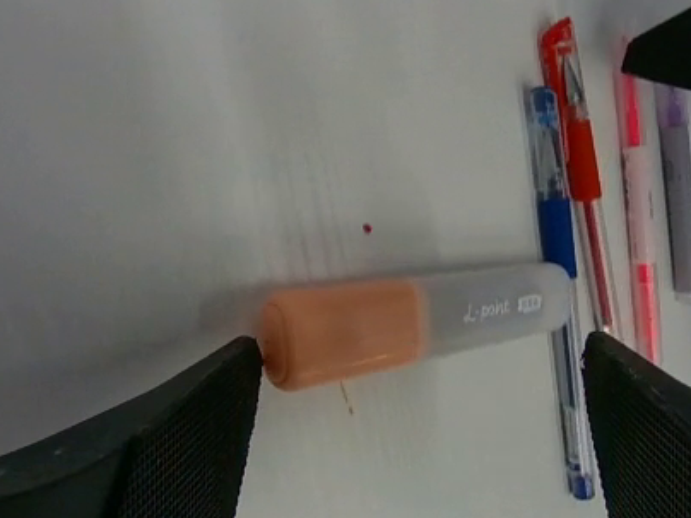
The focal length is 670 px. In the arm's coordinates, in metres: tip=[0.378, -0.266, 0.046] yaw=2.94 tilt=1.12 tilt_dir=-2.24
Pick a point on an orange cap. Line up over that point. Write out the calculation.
Orange cap: pixel (342, 330)
Going straight down, the gripper lands at: (359, 346)
Offset right in the image ~ -0.005 m
Offset up in the image ~ 0.004 m
Image right, in the arm's axes = (cos(yaw), sin(yaw)) = (cos(2.94), sin(2.94)) = (-0.980, 0.200)
Image up, in the arm's axes = (-sin(yaw), cos(yaw)) = (-0.200, -0.980)
Move = offset right * image right + offset up * image up = -0.005 * (-0.980, 0.200) + 0.004 * (-0.200, -0.980) = (0.004, -0.005) m
Goal = tip + move = (0.378, -0.266) + (0.004, -0.005) = (0.382, -0.271) m
Length of the move = sqrt(0.004**2 + (-0.005)**2) = 0.006 m
Lined up to begin with (within 0.02 m)? 0.006 < 0.02, so yes
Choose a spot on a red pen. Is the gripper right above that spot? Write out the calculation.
Red pen: pixel (560, 58)
Going straight down, the gripper lands at: (359, 346)
Offset right in the image ~ 0.094 m
Offset up in the image ~ 0.098 m
Image right, in the arm's axes = (cos(yaw), sin(yaw)) = (cos(2.94), sin(2.94)) = (-0.980, 0.200)
Image up, in the arm's axes = (-sin(yaw), cos(yaw)) = (-0.200, -0.980)
Move = offset right * image right + offset up * image up = 0.094 * (-0.980, 0.200) + 0.098 * (-0.200, -0.980) = (-0.112, -0.077) m
Goal = tip + move = (0.378, -0.266) + (-0.112, -0.077) = (0.266, -0.343) m
Length of the move = sqrt((-0.112)**2 + (-0.077)**2) = 0.136 m
Lined up (within 0.02 m)? 0.136 >= 0.02, so no
